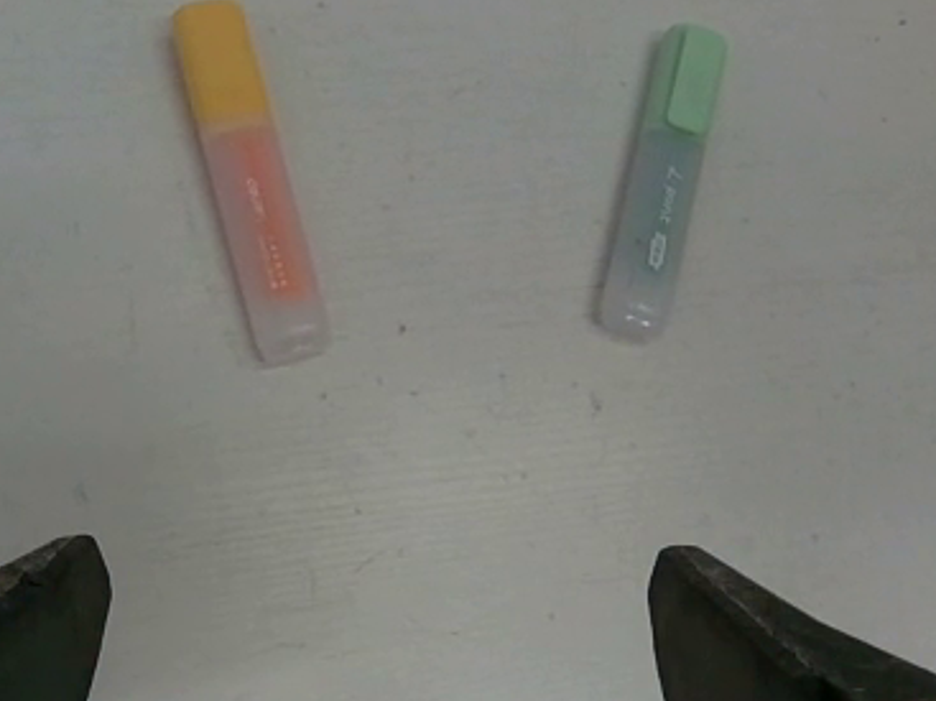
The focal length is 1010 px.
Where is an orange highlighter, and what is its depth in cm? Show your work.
Position in the image: (228, 87)
Opposite edges: (203, 3), (298, 360)
Span in pixels = sqrt((298 - 203)^2 + (360 - 3)^2) = 369 px
Real span ≈ 11.7 cm
Distance from the camera = focal length * real span / span in pixels = 1010 * 11.7 / 369 = 32.0 cm
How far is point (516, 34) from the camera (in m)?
0.355
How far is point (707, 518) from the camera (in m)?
0.335
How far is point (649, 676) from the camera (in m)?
0.320
